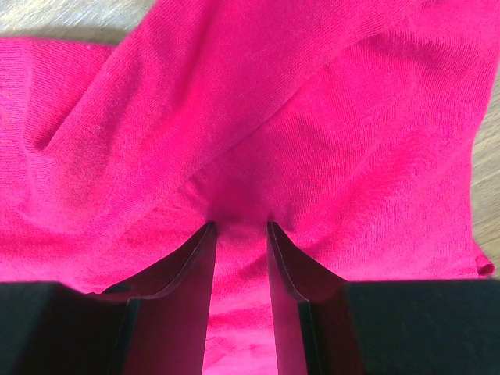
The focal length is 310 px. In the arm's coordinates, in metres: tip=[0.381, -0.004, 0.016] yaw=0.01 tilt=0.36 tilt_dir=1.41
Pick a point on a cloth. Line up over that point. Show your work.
Cloth: pixel (325, 119)
Spot straight below the gripper: (239, 229)
Error right in the image ≈ 0.035 m
Error up in the image ≈ 0.056 m
Image right, in the arm's axes = (cos(yaw), sin(yaw)) = (cos(0.01), sin(0.01)) = (1.000, 0.010)
Image up, in the arm's axes = (-sin(yaw), cos(yaw)) = (-0.010, 1.000)
Move = error right × image right + error up × image up = 0.035 × (1.000, 0.010) + 0.056 × (-0.010, 1.000) = (0.034, 0.056) m
Goal = tip + move = (0.381, -0.004) + (0.034, 0.056) = (0.415, 0.052) m
Distance to move = √(0.034² + 0.056²) = 0.066 m
Lined up before moving (within 0.02 m)? 0.066 ≥ 0.02, so no
